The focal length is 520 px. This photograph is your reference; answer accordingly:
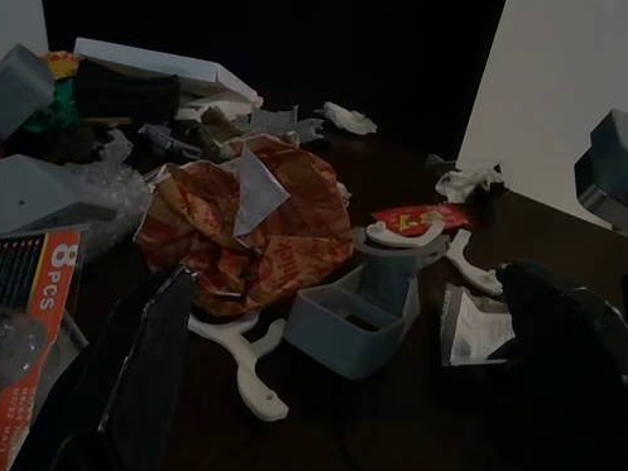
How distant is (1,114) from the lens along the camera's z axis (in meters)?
0.32

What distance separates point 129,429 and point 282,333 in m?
0.23

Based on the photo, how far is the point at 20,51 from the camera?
0.33m

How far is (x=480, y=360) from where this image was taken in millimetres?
291

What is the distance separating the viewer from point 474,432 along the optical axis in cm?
25.6

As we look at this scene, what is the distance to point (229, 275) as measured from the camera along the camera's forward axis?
0.990 feet

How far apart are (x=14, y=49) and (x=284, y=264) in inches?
8.93

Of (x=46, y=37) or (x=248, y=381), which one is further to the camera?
(x=46, y=37)

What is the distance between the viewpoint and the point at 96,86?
477 millimetres

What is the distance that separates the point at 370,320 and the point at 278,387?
0.06 m

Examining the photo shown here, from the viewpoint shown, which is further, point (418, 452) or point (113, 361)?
point (418, 452)

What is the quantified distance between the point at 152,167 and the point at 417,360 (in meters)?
0.30

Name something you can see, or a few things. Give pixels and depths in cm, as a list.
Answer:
- grey box (348, 322): 26.5 cm

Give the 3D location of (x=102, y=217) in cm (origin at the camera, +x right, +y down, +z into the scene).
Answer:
(-13.6, -1.2, 32.9)

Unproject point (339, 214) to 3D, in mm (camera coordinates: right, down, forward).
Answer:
(16, -13, 316)

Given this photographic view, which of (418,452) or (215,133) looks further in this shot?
(215,133)

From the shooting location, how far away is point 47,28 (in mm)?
737

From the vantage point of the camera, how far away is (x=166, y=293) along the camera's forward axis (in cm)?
9.2
